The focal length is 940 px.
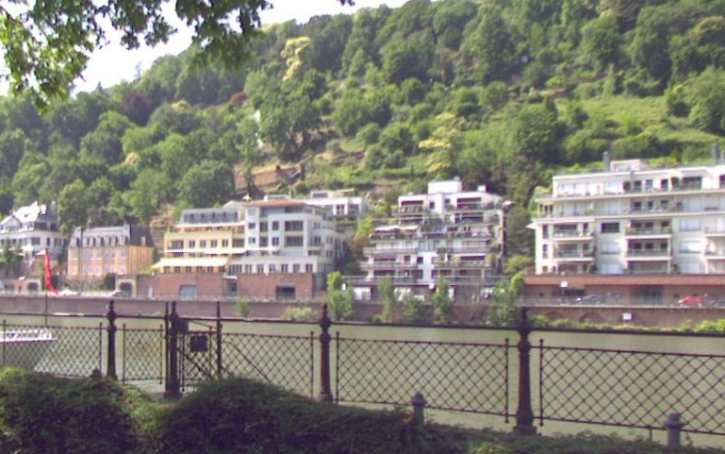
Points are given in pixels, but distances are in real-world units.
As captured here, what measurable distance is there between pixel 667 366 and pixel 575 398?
92cm

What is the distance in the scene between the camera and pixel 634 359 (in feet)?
31.7

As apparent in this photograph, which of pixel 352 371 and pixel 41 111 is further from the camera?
pixel 41 111

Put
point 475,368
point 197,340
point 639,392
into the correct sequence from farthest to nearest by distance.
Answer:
point 197,340
point 475,368
point 639,392

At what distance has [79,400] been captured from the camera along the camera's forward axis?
23.8ft

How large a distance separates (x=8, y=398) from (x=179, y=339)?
457 cm

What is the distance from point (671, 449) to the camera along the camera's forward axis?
31.4ft

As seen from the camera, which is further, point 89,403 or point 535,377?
point 535,377

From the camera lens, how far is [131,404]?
23.7 feet

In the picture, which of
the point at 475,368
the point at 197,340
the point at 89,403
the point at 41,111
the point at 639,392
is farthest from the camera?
the point at 41,111

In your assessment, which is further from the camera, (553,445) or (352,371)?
(352,371)

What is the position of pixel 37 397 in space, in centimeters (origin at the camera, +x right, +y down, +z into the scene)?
(-271, 140, 754)

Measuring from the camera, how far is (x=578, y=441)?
9994 millimetres

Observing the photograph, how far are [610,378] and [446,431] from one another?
1.72 metres

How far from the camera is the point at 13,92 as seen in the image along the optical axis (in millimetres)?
20552

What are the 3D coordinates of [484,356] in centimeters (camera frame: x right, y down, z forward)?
(120, 132, 1034)

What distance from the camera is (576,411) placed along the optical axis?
9.95 m

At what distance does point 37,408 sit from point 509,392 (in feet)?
16.0

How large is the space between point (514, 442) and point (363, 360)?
1874mm

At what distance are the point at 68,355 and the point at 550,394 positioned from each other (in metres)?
6.68

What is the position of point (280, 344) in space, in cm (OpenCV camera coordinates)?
(-100, 139, 1155)

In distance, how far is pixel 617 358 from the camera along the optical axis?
9674 mm

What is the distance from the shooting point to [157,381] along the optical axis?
13.3 meters
